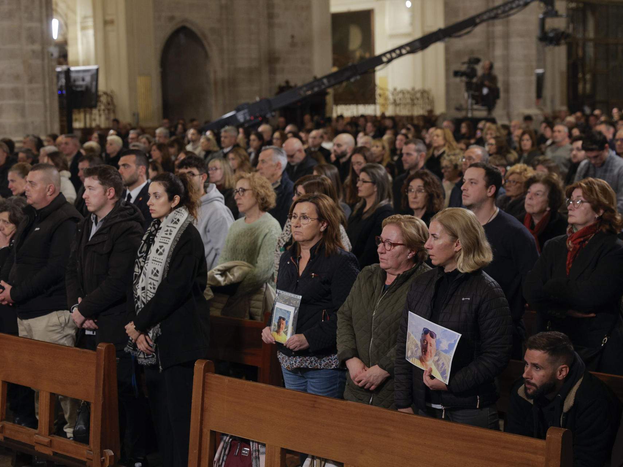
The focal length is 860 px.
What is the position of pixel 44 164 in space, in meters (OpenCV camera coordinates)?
(-1.76, -0.46, 5.69)

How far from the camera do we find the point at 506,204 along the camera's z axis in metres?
7.02

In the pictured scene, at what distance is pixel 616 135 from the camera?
32.8ft

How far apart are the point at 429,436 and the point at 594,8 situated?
87.4 ft

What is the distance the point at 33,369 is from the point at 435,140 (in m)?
6.31

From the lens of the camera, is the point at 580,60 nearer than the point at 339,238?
No

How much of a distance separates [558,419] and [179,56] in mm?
19715

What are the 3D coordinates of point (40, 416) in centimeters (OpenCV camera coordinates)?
(-137, 92, 436)

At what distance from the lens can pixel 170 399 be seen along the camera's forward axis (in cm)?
459

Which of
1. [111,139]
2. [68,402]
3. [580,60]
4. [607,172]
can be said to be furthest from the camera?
[580,60]

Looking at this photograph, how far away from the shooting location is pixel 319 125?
1734cm

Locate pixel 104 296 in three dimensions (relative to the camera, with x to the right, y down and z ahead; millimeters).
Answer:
(-1161, 354, 4848)

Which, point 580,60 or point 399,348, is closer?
point 399,348

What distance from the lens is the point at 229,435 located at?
382cm

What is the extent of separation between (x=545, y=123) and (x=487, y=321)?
11213 millimetres

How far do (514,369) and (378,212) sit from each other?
1.92 metres

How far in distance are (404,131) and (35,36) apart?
6.17m

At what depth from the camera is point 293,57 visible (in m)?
22.4

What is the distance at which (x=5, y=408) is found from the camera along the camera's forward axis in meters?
4.68

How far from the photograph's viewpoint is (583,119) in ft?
59.0

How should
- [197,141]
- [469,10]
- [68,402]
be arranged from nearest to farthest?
[68,402] < [197,141] < [469,10]

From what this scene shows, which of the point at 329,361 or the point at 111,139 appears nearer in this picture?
the point at 329,361

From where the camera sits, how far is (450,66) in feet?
66.6
